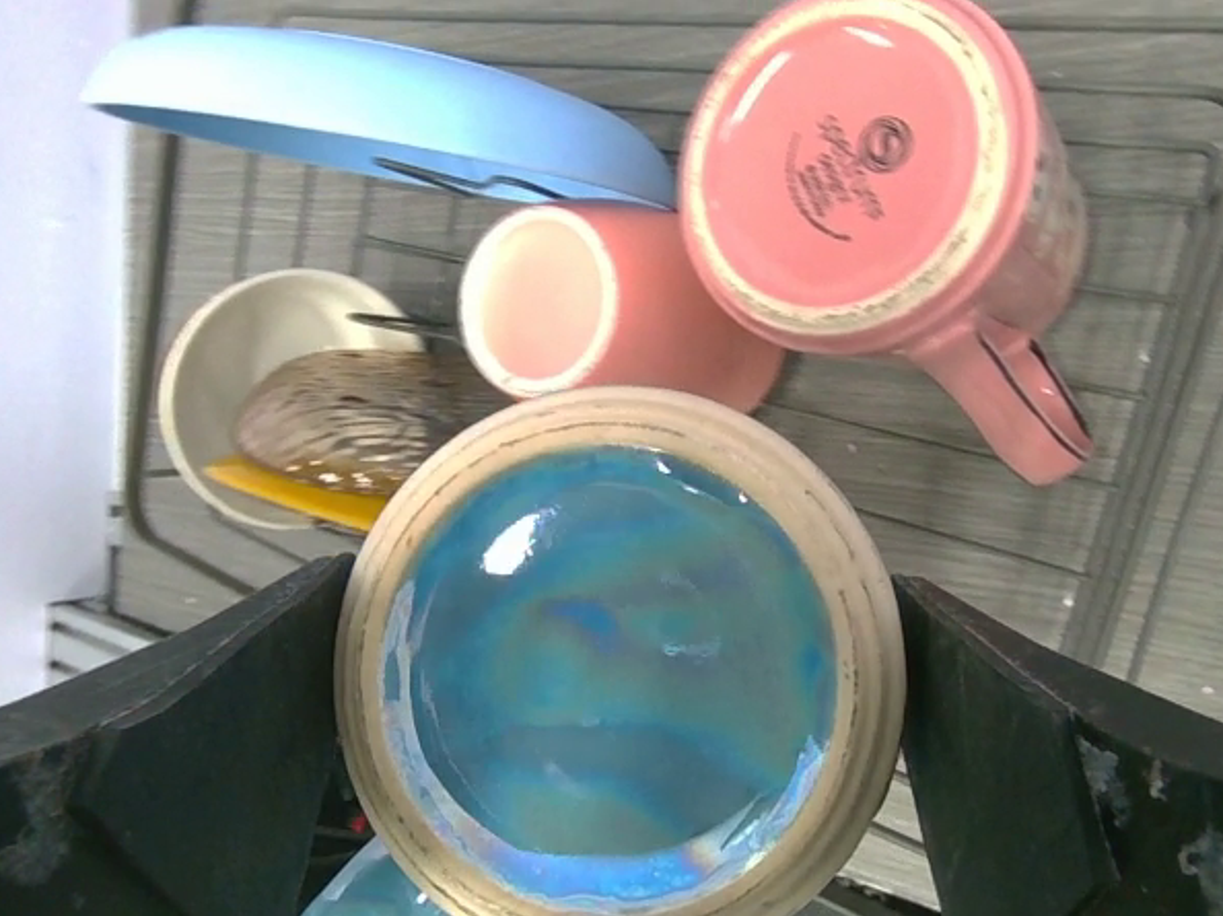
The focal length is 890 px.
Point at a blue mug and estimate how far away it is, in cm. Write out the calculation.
Position in the image: (614, 674)
Opposite edges: (336, 684), (904, 684)
Apparent size = 904 - 336 = 568 px
Physical size ≈ 7.9 cm
Distance from the camera = focal length · physical size / apparent size = 890 · 7.9 / 568 = 12.4 cm
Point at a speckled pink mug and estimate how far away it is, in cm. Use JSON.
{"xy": [861, 169], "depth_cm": 20.6}
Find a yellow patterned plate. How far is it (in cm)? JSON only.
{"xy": [346, 414], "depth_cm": 30.6}
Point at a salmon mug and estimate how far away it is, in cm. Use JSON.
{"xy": [583, 301], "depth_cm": 26.1}
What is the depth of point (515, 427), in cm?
12.2
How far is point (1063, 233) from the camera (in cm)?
23.5
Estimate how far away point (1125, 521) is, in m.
0.300
